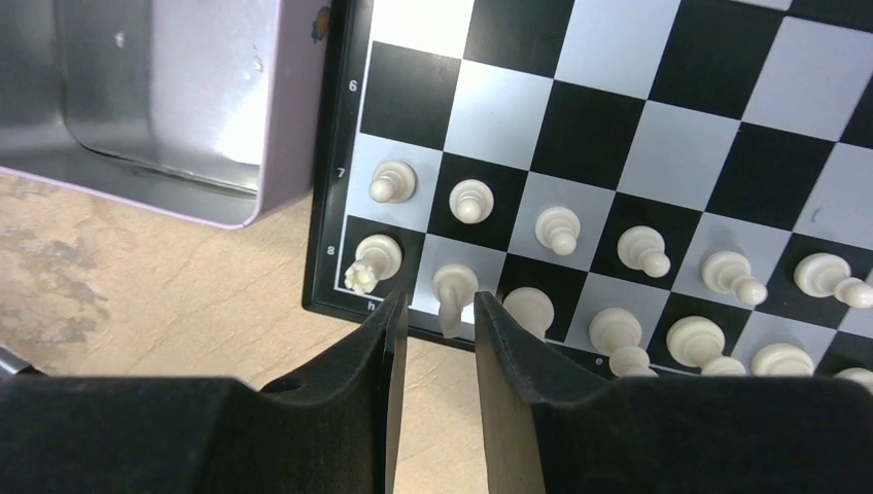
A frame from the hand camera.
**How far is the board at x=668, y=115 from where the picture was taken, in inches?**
Approx. 5.8 in

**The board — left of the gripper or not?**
No

